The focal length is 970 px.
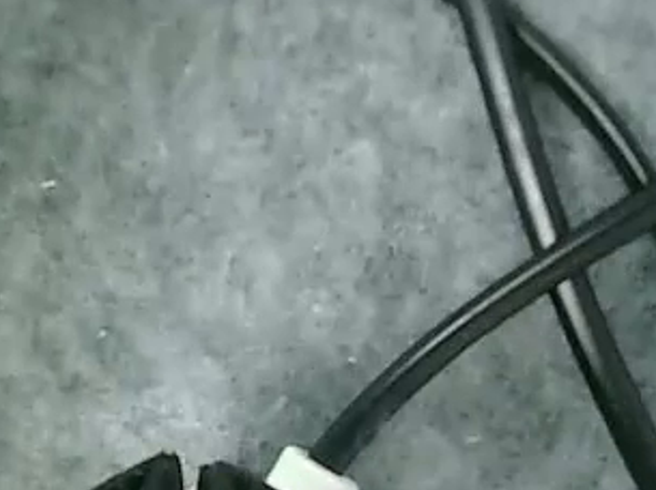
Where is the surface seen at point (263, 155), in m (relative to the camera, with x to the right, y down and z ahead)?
(-0.009, -0.012, 0.134)

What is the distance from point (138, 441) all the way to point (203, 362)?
15 millimetres

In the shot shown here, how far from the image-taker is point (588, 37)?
134mm

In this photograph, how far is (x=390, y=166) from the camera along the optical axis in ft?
0.441

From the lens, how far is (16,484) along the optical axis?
5.38 inches

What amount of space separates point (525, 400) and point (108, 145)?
0.224 ft

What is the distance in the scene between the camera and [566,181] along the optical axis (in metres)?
0.135

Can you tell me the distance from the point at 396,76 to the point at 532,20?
0.019m

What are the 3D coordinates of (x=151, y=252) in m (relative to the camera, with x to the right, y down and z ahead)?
(-0.025, 0.001, 0.135)

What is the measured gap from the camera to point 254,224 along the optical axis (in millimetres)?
135

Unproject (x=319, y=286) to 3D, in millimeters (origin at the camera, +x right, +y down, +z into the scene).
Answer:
(-1, 6, 135)

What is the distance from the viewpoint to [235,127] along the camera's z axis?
5.27 inches

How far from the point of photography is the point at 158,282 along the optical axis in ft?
0.443

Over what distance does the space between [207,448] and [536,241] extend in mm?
54

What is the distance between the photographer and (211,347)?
136mm

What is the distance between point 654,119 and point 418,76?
32 millimetres

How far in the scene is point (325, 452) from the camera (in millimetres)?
131

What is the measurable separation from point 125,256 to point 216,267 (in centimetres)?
1.3
